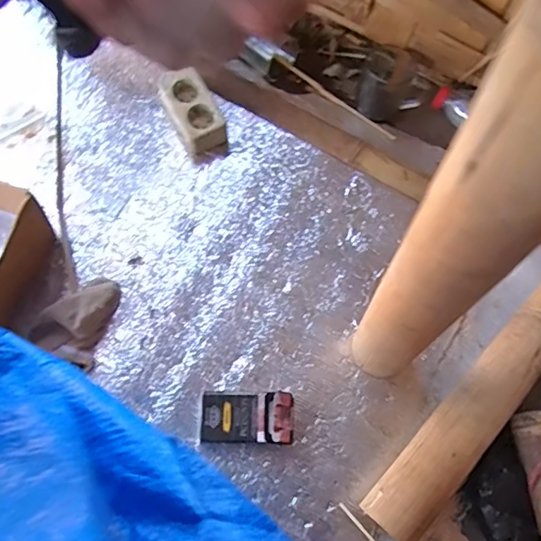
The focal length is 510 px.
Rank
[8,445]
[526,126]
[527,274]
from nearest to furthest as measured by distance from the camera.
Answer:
[526,126] → [8,445] → [527,274]

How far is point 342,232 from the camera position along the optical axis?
26.36 inches

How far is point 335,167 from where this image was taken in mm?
697

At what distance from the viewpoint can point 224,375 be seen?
589 millimetres

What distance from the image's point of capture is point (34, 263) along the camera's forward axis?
576 mm

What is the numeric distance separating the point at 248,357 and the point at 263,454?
0.357 ft

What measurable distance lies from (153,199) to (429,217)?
443 mm

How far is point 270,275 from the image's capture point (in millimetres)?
640

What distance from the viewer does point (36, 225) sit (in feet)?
1.826

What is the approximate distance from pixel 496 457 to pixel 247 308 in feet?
1.048

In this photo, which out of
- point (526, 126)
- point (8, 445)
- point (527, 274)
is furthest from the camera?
point (527, 274)

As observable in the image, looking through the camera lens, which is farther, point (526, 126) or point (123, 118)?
point (123, 118)

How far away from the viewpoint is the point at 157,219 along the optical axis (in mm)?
652

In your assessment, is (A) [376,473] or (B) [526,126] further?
(A) [376,473]

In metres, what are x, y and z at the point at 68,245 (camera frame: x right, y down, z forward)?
(-0.246, -0.031, 0.619)

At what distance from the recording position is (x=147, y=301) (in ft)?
1.994

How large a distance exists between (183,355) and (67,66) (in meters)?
0.437

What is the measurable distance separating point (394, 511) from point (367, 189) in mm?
395

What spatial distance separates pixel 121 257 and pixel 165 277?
2.37 inches

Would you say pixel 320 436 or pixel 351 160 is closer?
pixel 320 436

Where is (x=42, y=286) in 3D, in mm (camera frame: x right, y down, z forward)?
(-270, 19, 602)

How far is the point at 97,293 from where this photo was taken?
56.3 cm

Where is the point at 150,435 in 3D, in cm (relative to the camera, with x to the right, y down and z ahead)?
(-6.3, 8.7, 26.8)
